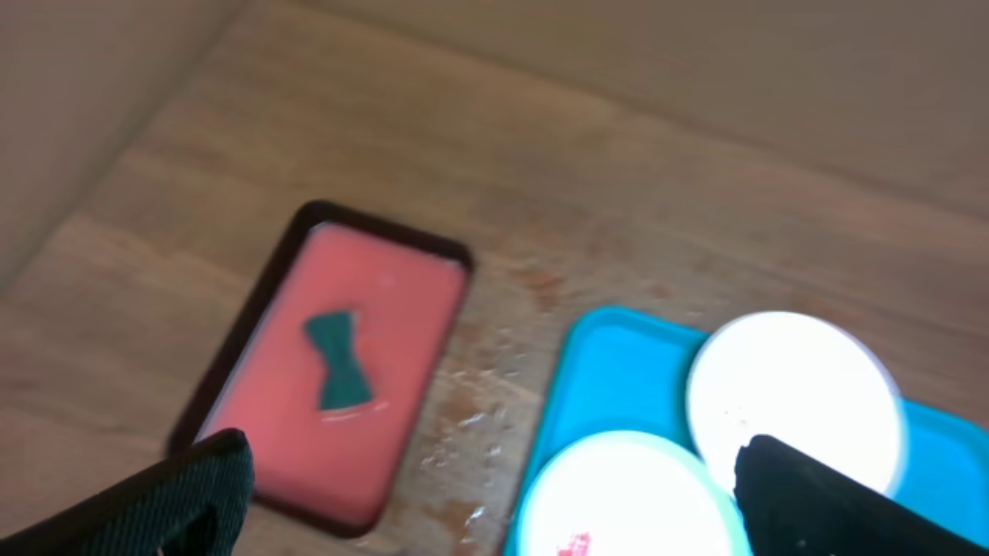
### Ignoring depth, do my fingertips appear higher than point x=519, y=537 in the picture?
Yes.

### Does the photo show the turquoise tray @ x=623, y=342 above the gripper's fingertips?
Yes.

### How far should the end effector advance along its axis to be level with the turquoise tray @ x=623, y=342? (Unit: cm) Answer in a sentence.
Depth-wise, along the approach, the turquoise tray lies in front of the fingers by 34.1 cm.

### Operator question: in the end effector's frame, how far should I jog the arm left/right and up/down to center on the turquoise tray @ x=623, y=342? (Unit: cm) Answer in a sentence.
The alignment correction needed for the turquoise tray @ x=623, y=342 in the tool frame is 12.3 cm right and 19.7 cm down.

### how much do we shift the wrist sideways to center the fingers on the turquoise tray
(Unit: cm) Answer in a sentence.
The left/right displacement of the turquoise tray relative to the tool tip is 12.3 cm right.

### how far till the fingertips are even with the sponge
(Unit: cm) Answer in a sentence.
Along the tool axis, the sponge sits beyond the tool tip by 33.8 cm.

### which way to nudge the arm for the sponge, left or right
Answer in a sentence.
To grasp the sponge, the jaws have to slide left.

